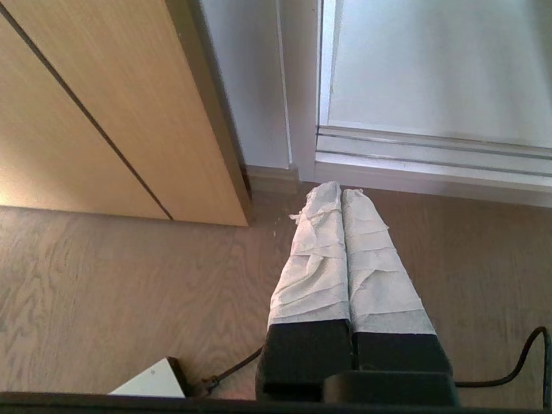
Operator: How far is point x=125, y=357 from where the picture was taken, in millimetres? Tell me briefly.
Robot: Looks like 672 millimeters.
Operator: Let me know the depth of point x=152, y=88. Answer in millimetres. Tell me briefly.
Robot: Maybe 419 millimeters.
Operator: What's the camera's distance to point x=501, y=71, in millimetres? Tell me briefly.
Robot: Depth: 811 millimeters.
